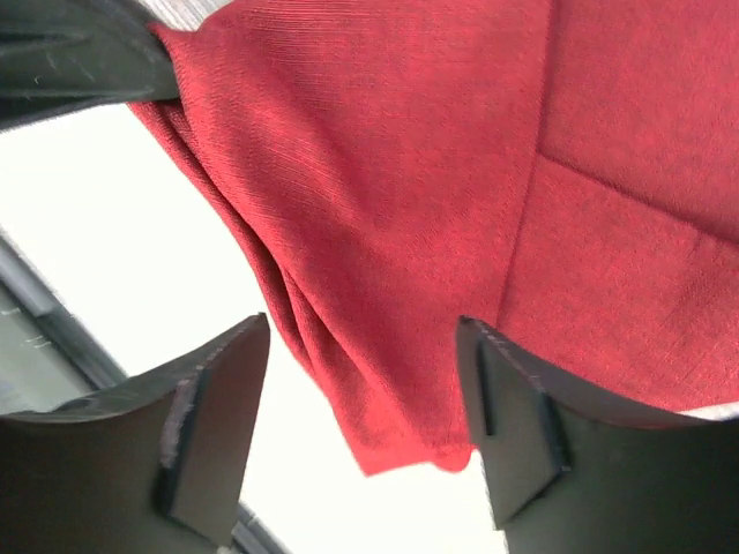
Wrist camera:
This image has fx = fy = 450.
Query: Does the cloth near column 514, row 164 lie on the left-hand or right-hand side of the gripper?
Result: Right
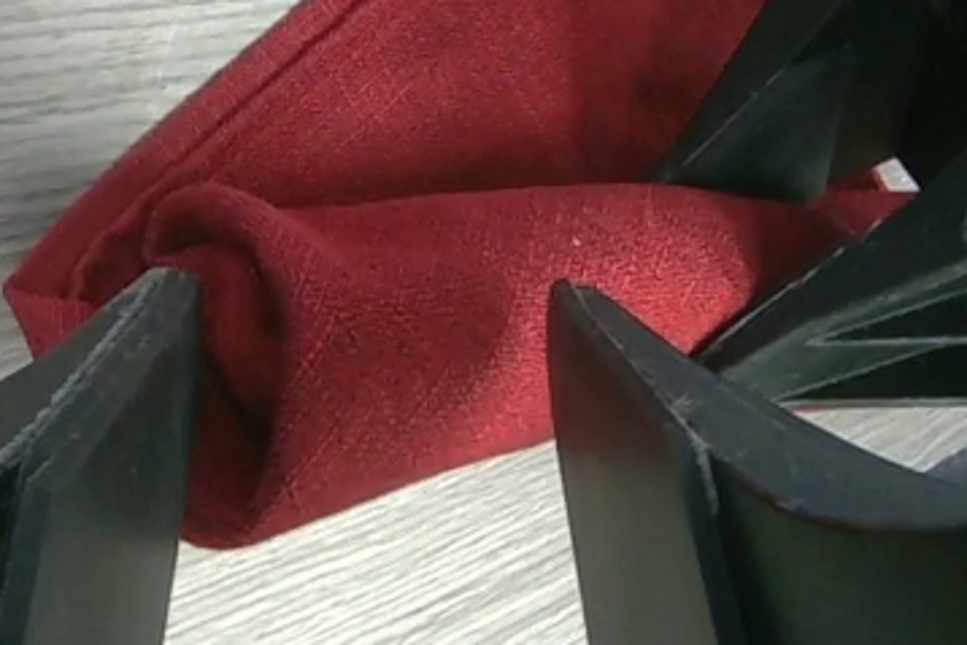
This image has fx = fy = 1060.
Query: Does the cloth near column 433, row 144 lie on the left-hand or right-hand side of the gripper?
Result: Right
